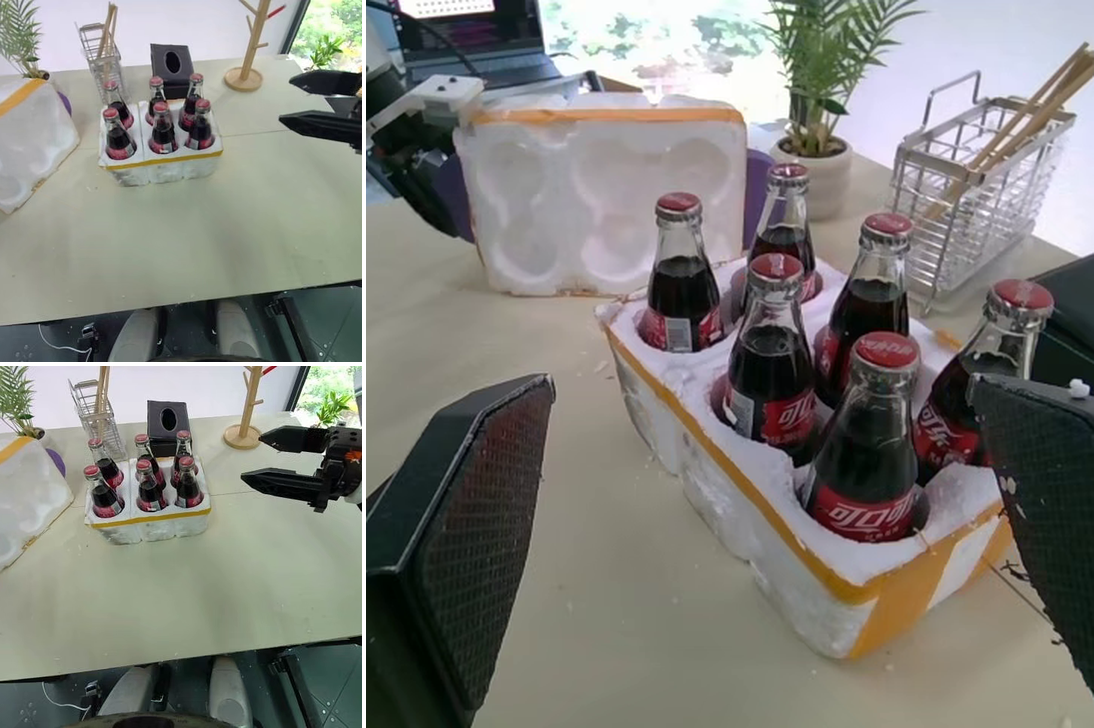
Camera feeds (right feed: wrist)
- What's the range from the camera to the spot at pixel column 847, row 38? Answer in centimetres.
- 65.0cm.
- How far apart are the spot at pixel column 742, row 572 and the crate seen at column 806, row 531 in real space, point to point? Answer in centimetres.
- 10.8cm.
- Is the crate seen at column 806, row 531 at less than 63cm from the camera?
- Yes.
